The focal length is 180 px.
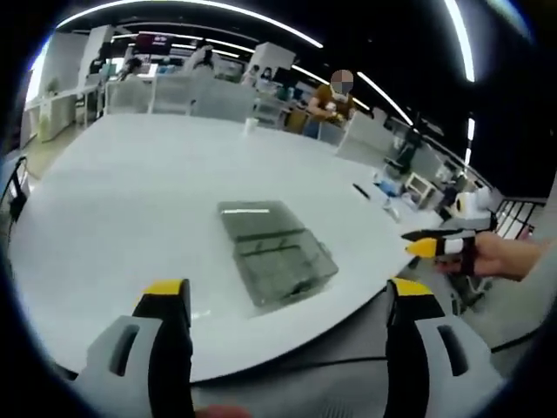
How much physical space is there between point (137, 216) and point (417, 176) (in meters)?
1.552

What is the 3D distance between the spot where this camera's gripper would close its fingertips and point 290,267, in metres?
0.235

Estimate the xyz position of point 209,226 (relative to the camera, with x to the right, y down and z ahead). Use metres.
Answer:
(-0.158, 0.050, 0.354)

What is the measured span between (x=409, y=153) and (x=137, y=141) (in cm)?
249.9

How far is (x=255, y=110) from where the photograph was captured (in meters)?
2.776

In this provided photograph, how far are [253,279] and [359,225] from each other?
410mm

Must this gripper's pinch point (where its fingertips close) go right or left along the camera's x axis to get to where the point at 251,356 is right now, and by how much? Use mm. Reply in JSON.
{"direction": "left", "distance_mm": 46}

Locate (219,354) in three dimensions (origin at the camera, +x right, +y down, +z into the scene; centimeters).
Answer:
(-8.8, 20.2, 17.1)

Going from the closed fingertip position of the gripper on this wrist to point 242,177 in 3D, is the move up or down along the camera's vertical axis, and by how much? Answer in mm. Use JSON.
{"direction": "up", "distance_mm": 129}

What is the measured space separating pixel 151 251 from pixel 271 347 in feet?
0.822

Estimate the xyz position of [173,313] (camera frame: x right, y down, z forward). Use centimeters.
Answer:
(-5.4, 5.3, 6.4)

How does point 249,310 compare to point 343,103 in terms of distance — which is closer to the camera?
point 249,310

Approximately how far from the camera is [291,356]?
8.05 inches

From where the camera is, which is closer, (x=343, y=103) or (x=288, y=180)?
(x=288, y=180)

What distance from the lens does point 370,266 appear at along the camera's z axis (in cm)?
42.7

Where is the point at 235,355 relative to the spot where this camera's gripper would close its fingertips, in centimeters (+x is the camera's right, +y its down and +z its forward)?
(-6.6, 15.6, 5.4)

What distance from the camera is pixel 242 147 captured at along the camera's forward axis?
2.513 ft

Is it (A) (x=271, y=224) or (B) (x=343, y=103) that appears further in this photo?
(B) (x=343, y=103)

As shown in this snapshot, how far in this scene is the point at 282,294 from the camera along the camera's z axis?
11.41 inches

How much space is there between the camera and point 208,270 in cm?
27.6

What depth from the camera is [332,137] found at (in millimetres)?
1634

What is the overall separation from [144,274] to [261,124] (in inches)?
122.48

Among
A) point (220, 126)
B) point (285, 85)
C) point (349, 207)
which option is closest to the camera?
point (349, 207)

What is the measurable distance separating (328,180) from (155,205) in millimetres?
675

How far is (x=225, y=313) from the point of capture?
226mm

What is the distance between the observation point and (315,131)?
1.652 metres

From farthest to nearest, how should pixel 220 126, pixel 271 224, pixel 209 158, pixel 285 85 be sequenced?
pixel 285 85 → pixel 220 126 → pixel 209 158 → pixel 271 224
